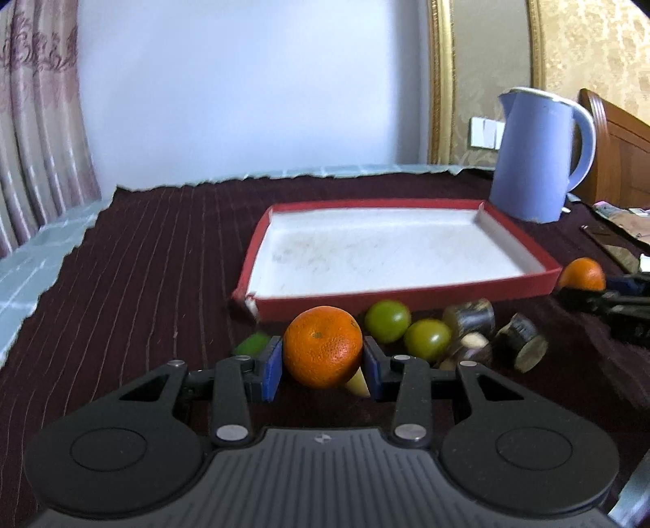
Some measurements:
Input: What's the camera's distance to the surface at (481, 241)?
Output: 367 mm, roughly.
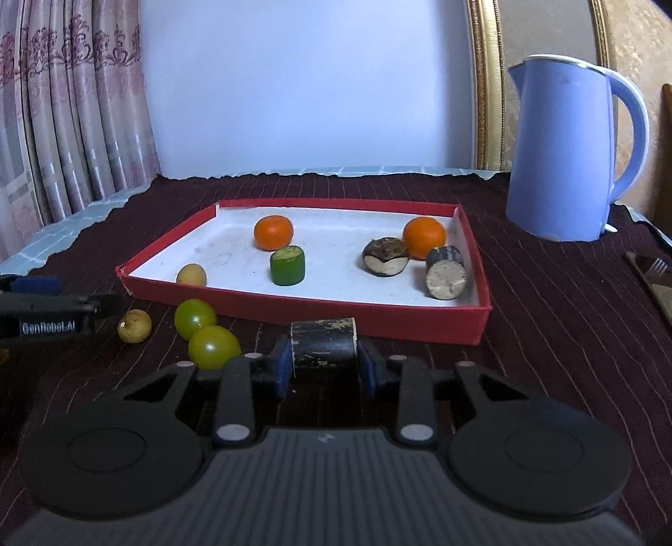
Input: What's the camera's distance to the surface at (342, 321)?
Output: 138 mm, roughly.
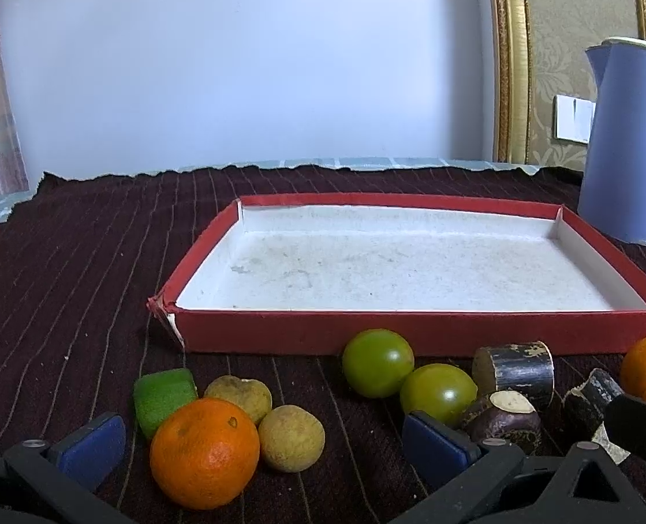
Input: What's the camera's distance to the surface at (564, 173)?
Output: 604 mm, roughly.
